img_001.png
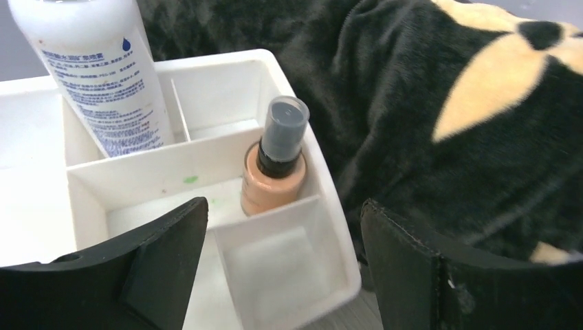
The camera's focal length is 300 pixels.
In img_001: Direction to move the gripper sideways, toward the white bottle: left.
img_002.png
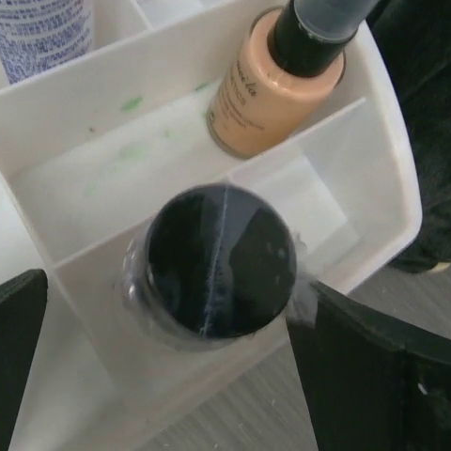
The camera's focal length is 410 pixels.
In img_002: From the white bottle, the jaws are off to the right as seen in the photo.
